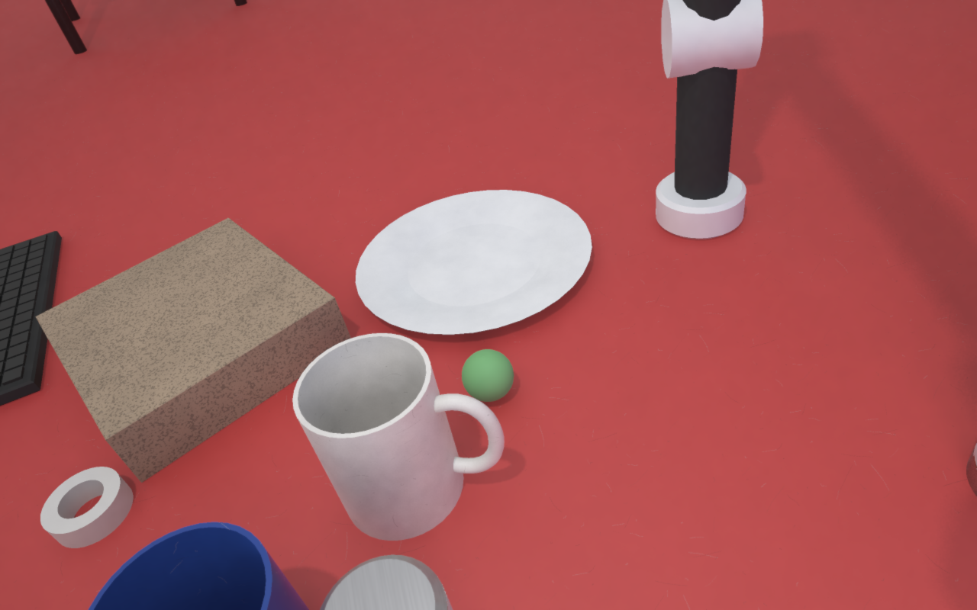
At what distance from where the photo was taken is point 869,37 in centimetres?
90.4

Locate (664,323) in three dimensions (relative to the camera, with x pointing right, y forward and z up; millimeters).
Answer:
(145, 544, -15)

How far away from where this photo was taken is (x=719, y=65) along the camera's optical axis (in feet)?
1.730

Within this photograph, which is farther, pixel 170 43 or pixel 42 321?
pixel 170 43

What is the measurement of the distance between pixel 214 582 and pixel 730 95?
1.697 ft

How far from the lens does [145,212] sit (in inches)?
33.28

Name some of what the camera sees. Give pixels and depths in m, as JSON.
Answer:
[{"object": "plate", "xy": [473, 261], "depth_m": 0.644}, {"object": "mug", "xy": [396, 456], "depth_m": 0.380}]

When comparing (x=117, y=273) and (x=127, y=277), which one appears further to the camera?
(x=117, y=273)

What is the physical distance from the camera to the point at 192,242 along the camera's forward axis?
0.660 m

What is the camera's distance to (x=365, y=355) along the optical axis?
434 millimetres

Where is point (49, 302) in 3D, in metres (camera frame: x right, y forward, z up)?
(-0.468, 0.703, 0.003)

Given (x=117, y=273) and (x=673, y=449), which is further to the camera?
(x=117, y=273)

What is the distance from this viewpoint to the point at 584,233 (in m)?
0.633

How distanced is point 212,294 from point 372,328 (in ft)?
0.470

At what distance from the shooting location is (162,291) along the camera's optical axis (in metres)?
0.600

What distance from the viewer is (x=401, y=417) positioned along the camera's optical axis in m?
0.367

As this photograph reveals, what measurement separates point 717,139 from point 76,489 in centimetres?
58.0

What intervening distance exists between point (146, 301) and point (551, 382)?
0.370 meters
